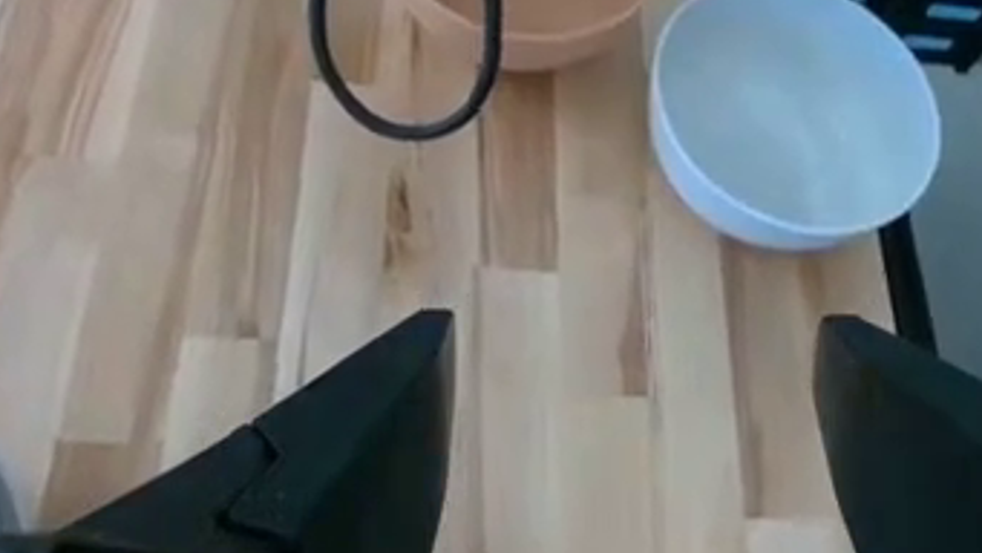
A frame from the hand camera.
The fingertips would come level with the white bowl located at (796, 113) after a forward move of 40 cm.
Taken left-right from the claw, the white bowl is located 11 cm to the right.
